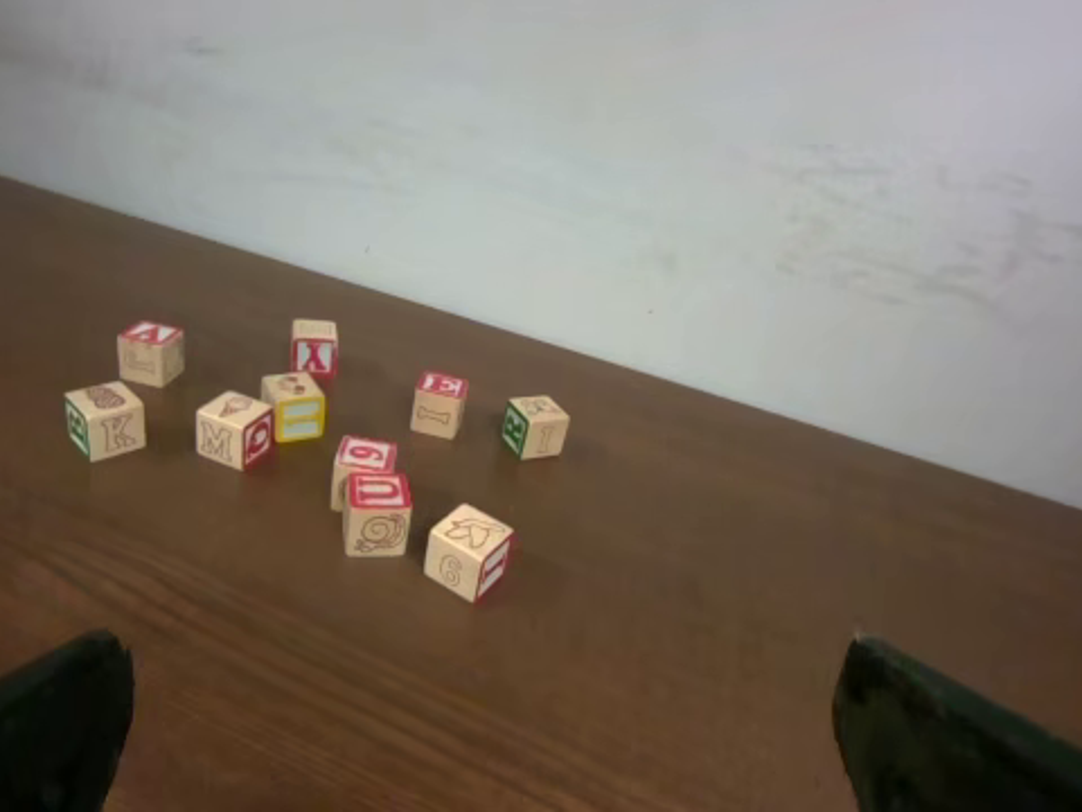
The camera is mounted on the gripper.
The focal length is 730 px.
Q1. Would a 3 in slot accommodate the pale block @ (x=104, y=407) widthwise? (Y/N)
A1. Y

